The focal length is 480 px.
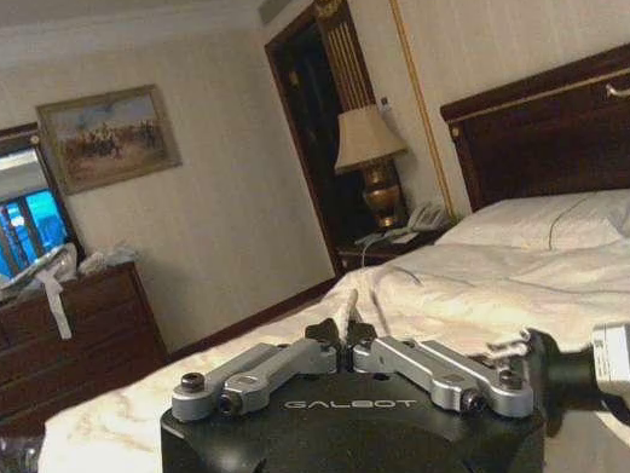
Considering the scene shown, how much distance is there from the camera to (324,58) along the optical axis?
3.633 m

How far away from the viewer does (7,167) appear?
300.7 centimetres

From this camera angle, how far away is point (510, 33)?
2049 mm

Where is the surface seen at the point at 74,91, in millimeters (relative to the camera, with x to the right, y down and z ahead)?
(-1666, -1006, 3234)

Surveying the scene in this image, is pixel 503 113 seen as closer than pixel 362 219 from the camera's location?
Yes

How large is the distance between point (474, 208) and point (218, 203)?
203.3cm

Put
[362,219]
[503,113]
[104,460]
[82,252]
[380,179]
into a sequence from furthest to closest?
1. [362,219]
2. [82,252]
3. [380,179]
4. [503,113]
5. [104,460]

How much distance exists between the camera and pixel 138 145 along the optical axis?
11.285 ft

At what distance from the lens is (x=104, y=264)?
2.906 m

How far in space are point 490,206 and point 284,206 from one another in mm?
2088

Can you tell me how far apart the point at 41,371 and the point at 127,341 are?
0.482m

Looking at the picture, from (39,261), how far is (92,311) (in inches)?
16.84

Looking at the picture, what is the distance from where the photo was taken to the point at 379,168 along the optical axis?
9.264ft

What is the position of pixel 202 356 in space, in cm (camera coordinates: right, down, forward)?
(-38.4, 40.8, 163.3)

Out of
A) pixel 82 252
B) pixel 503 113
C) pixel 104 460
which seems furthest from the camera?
pixel 82 252

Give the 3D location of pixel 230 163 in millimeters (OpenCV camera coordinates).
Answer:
(-675, -581, 3789)

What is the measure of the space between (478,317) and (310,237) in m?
2.941

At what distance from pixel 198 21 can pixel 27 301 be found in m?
2.393

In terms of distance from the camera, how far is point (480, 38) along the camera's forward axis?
2.183 metres

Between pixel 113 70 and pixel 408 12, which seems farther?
pixel 113 70

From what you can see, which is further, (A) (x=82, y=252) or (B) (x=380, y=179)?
(A) (x=82, y=252)

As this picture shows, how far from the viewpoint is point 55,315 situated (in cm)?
270.7

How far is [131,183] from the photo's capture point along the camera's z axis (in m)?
3.426
